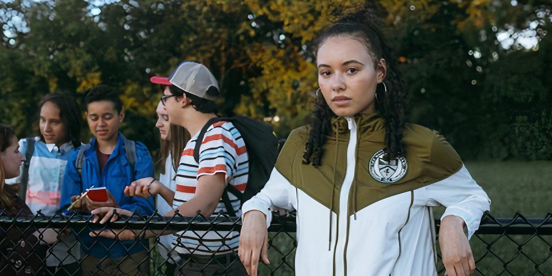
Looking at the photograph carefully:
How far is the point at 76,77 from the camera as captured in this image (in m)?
6.16

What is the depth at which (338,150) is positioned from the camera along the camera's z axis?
140 centimetres

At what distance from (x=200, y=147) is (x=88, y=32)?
4.71m

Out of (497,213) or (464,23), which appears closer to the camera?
(497,213)

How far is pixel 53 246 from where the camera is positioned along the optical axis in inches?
70.2

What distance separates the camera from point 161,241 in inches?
94.7

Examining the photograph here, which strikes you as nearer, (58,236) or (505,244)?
(58,236)

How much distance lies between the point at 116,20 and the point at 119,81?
2.46 ft

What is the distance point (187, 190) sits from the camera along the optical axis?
6.41 ft

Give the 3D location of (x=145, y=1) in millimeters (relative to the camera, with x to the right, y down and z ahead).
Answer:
(-1515, -1581, 6137)

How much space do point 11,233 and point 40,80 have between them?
4.80 m

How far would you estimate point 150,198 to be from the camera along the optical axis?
247 cm

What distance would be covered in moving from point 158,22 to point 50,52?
1.30 m

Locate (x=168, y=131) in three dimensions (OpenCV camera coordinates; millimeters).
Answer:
(-514, -32, 2533)

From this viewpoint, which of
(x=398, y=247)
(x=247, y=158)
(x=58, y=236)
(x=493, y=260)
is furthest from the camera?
(x=493, y=260)

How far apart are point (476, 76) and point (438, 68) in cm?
103

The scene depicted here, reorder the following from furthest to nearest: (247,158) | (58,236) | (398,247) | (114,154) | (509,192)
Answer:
(509,192) > (114,154) > (247,158) > (58,236) > (398,247)

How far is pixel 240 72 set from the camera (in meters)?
6.14

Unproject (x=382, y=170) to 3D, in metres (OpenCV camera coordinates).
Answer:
(0.27, 0.08, 1.33)

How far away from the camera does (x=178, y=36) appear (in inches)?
258

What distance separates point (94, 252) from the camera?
241 cm

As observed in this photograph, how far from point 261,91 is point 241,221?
4397mm

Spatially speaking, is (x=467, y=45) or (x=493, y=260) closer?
(x=493, y=260)
